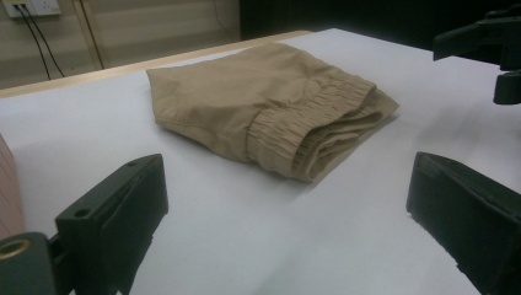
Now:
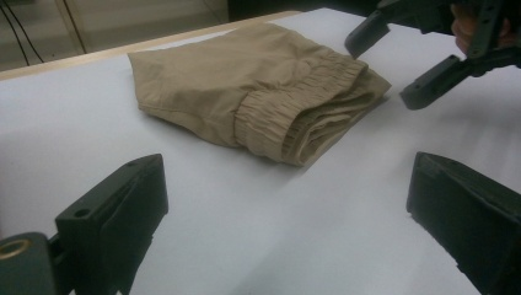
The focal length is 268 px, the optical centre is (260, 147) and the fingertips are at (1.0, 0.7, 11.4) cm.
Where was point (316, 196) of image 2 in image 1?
[324, 211]
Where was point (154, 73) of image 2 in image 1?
[171, 89]
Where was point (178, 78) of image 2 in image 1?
[194, 94]
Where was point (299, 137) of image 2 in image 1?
[308, 153]
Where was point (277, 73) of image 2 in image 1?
[288, 91]
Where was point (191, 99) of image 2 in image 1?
[205, 115]
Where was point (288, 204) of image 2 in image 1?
[297, 219]
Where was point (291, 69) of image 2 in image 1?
[302, 88]
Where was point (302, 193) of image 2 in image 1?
[311, 208]
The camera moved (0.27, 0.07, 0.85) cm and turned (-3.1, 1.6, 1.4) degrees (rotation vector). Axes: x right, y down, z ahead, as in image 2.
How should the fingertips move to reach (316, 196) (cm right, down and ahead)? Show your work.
Match in image 1: (324, 211)
Lens distortion: small
Corrected for the turn = (324, 211) rotated by (3.1, -1.6, -1.4) degrees = (317, 194)
Parallax in y = 194 - 196 = -2 px, too small to triangulate
Estimated depth ≈ 19.4 cm
Right of the camera = (x - centre x) · depth / focal length = (316 - 260) · 19.4 / 268 = 4.1 cm
Down from the camera = (y - centre y) · depth / focal length = (196 - 147) · 19.4 / 268 = 3.5 cm
Offset = (right, down, depth) - fingertips = (4.1, 3.5, 19.4) - (1.0, 0.7, 11.4) = (3.1, 2.8, 8.0) cm
Between the fingers? no
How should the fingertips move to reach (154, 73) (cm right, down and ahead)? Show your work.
Match in image 1: (171, 89)
Lens distortion: small
Corrected for the turn = (171, 89) rotated by (3.1, -1.6, -1.4) degrees = (160, 75)
Parallax in x = 160 - 154 = 6 px, too small to triangulate
Estimated depth ≈ 28.3 cm
Right of the camera = (x - centre x) · depth / focal length = (154 - 260) · 28.3 / 268 = -11.2 cm
Down from the camera = (y - centre y) · depth / focal length = (73 - 147) · 28.3 / 268 = -7.8 cm
Offset = (right, down, depth) - fingertips = (-11.2, -7.8, 28.3) - (1.0, 0.7, 11.4) = (-12.2, -8.5, 16.9) cm
Between the fingers? no
